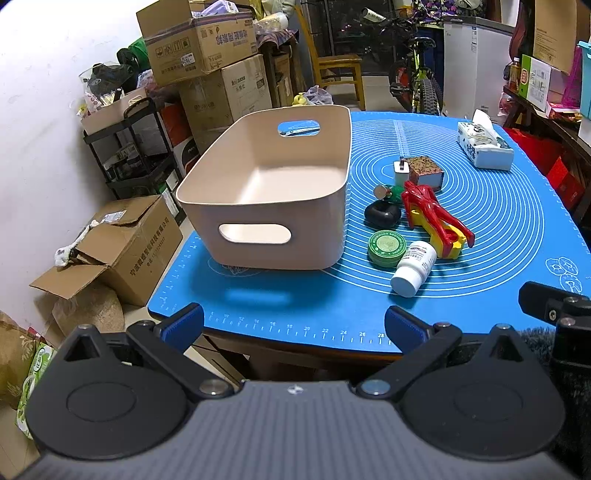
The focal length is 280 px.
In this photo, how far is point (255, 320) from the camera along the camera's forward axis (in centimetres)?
30.4

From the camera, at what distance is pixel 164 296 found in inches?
13.69

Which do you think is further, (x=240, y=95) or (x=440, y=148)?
(x=240, y=95)

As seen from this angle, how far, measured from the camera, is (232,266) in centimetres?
36.9

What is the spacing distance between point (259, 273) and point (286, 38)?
5.181 feet

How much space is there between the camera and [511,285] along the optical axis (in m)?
0.27

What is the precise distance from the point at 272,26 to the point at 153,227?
3.960 ft

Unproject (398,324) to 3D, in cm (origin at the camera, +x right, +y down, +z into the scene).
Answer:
(4.8, 3.9, 12.1)

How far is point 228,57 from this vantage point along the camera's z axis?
2.984ft

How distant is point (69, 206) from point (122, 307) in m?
0.51

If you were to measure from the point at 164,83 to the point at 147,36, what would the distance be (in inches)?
9.03

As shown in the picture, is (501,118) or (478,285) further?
(501,118)

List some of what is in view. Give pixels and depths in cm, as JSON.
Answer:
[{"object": "blue silicone mat", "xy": [517, 222], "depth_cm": 34.0}]

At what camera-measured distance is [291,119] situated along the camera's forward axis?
48.4 cm

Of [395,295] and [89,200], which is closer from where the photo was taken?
[395,295]

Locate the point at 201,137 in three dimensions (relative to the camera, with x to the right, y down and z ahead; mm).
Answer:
(-437, -477, 1145)

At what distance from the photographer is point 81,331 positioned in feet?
0.24

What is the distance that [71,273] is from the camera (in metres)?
0.72
